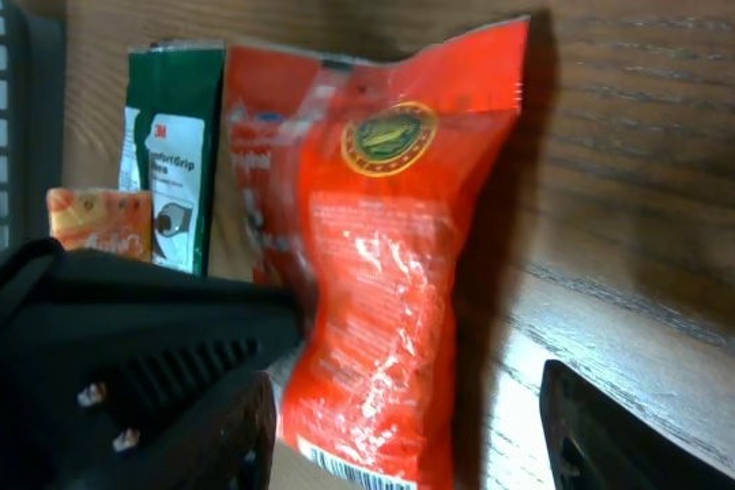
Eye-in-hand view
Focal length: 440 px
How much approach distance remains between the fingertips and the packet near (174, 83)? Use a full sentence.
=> Measured along the approach axis, the fingertips are short of the packet near (174, 83) by 21.2 cm.
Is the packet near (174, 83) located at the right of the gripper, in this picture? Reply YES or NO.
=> NO.
